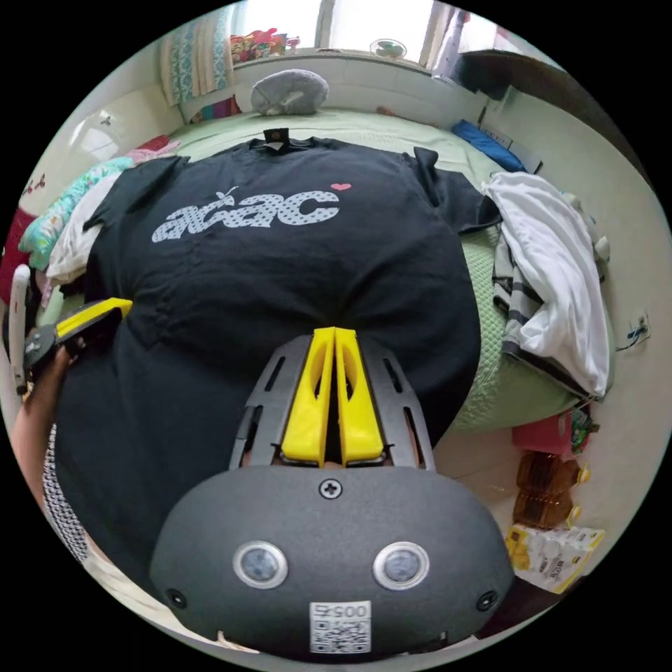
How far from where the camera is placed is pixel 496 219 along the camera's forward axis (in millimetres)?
181

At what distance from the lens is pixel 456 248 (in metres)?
0.171

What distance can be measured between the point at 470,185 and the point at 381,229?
0.829ft

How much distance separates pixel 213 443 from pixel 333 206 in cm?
25.9

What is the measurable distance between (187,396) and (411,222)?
27.5cm

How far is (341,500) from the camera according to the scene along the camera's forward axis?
0.137 ft

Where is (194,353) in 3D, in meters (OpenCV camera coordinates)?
(-0.123, 0.012, 0.141)

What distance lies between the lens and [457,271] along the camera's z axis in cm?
16.3

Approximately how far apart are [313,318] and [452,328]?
115mm

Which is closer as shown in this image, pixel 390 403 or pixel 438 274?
pixel 390 403

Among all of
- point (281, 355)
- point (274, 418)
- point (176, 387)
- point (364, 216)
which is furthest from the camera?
point (364, 216)

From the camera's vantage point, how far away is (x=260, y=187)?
215 mm

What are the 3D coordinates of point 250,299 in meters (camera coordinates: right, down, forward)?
(-0.073, -0.034, 0.153)

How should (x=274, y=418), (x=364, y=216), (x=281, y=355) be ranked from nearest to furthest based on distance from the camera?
(x=274, y=418) < (x=281, y=355) < (x=364, y=216)

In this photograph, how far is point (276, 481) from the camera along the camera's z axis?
0.045 meters

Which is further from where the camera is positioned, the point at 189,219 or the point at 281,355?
the point at 189,219

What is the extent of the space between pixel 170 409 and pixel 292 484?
15.5 cm

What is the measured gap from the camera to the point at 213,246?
174mm

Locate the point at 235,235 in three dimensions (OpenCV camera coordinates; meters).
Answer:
(-0.113, -0.115, 0.180)

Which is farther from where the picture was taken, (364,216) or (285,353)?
(364,216)

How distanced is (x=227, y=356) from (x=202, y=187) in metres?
0.316

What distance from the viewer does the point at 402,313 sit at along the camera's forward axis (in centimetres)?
15.1

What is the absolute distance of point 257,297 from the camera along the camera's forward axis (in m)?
0.154
